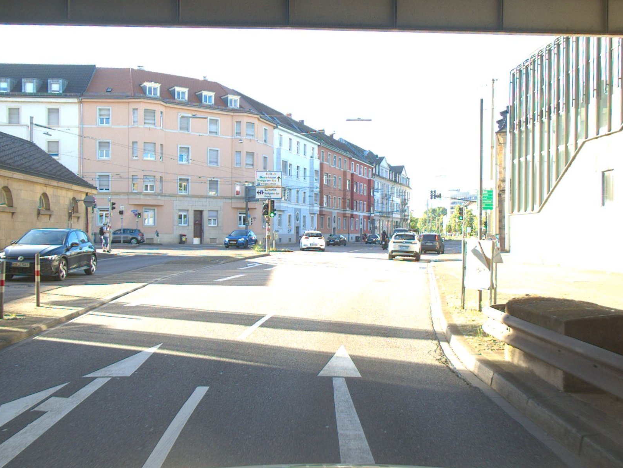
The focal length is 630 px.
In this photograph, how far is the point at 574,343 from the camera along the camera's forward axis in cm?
541

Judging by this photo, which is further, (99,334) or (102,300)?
(102,300)

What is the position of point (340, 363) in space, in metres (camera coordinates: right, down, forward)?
(0.33, 1.41, 7.22)

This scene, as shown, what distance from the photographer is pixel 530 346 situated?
6.38 metres

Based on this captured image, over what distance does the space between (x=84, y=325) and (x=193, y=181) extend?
205ft

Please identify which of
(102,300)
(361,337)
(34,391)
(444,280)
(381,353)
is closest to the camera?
(34,391)

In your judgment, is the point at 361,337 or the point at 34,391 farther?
the point at 361,337

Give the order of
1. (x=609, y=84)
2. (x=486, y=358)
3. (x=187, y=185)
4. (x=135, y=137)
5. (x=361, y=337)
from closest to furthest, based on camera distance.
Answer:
(x=486, y=358) < (x=361, y=337) < (x=609, y=84) < (x=135, y=137) < (x=187, y=185)

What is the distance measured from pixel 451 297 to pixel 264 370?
301 inches

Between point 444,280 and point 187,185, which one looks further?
point 187,185

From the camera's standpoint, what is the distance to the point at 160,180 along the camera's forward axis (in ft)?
224

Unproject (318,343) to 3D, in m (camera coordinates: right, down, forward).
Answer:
(0.10, 1.41, 8.51)

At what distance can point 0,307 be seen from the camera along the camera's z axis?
11.9 meters

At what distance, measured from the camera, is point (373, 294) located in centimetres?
1535

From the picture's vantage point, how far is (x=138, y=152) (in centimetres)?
6686

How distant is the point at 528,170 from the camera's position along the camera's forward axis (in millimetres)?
31020

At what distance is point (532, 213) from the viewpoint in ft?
101

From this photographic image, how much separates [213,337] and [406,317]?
3.99 metres

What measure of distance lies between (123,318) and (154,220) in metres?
59.6

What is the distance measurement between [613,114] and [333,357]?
20.3m

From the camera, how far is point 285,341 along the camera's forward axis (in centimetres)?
866

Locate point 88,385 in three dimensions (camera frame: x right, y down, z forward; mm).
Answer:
(-2175, 1413, 6139)

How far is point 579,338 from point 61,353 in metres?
6.01
